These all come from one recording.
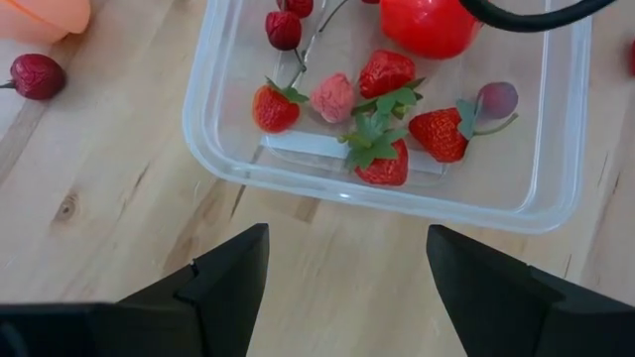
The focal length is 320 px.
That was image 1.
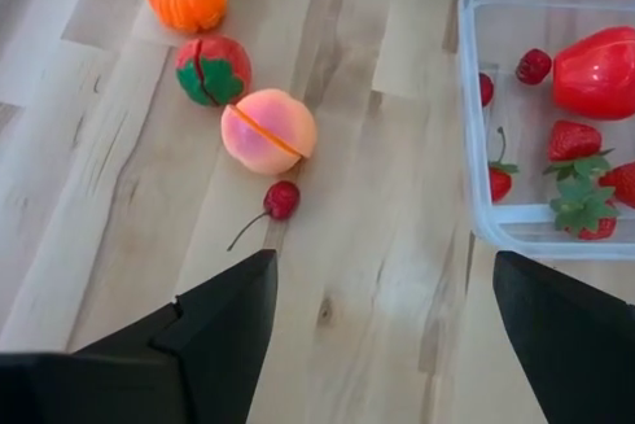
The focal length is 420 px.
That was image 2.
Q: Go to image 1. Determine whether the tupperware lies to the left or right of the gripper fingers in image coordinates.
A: right
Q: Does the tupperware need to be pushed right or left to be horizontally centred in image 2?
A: left
